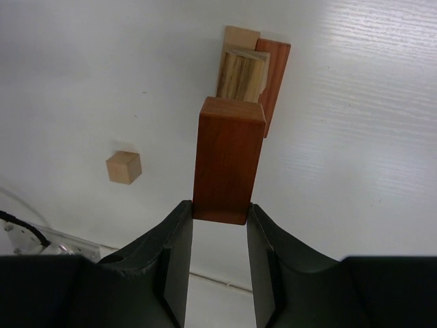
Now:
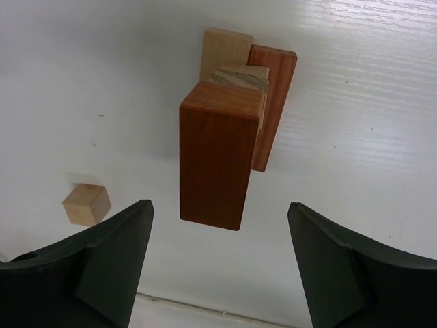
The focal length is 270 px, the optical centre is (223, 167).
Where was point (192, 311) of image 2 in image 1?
[200, 282]
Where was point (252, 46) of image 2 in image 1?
[259, 38]
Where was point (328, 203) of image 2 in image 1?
[319, 171]
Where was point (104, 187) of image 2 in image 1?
[138, 154]
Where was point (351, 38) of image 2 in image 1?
[330, 34]
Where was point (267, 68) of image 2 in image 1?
[268, 53]
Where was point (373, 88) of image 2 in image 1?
[348, 72]
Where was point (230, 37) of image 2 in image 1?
[243, 31]
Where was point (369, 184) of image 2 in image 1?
[351, 153]
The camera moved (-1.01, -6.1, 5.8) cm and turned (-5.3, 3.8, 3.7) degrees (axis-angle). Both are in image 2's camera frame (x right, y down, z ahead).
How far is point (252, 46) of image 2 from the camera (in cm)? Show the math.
Match in image 1: (259, 38)
Lens distortion: small
Without the rotation = (259, 38) rotated by (5.3, -3.8, -3.7) degrees = (233, 5)
Parallax in y = 5 - 46 = -41 px
Pixels from centre = 5 - 167 = -162 px
Depth = (focal length * move down - pixels from centre * move ahead) / parallax = (270 * (-6.1) - (-162) * 5.8) / (-41) = (-1647 - (-939.6)) / (-41) = -707.4 / (-41) = 17.3 cm
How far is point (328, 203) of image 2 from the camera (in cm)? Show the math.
Match in image 1: (319, 171)
Lens distortion: small
Without the rotation = (319, 171) rotated by (5.3, -3.8, -3.7) degrees = (299, 141)
Parallax in y = 141 - 203 = -62 px
Pixels from centre = 141 - 167 = -26 px
Depth = (focal length * move down - pixels from centre * move ahead) / parallax = (270 * (-6.1) - (-26) * 5.8) / (-62) = (-1647 - (-150.8)) / (-62) = -1496.2 / (-62) = 24.1 cm
